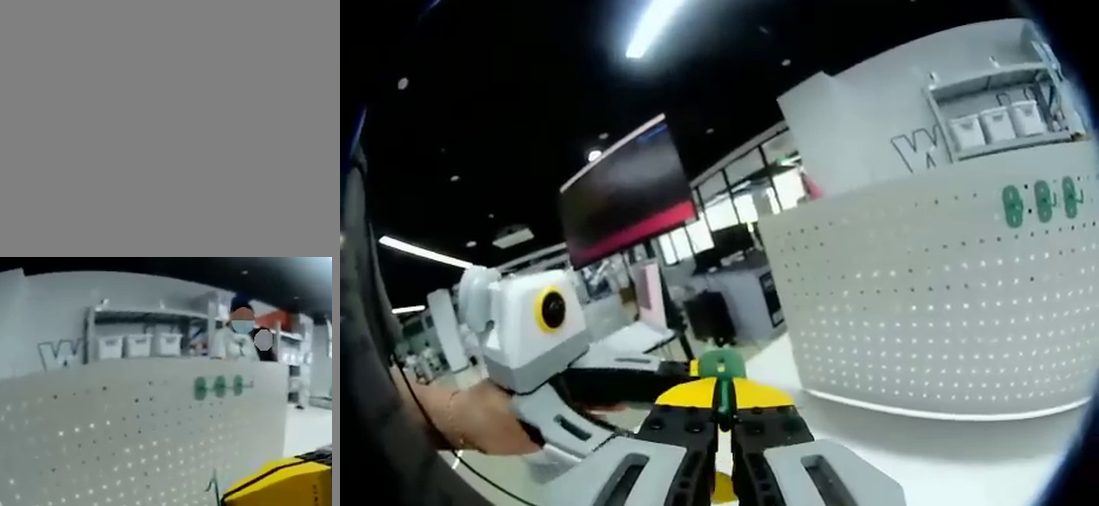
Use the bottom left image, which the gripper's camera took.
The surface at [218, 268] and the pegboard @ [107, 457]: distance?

~324.6 cm

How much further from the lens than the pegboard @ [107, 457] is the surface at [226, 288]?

~313.7 cm

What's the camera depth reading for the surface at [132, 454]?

~34.5 cm

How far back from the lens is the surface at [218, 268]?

~289.7 cm

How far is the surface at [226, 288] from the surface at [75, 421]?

~374.0 cm

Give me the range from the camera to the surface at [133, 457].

~34.5 cm

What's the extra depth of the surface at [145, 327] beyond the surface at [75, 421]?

~265.0 cm

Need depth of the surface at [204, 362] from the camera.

~41.1 cm

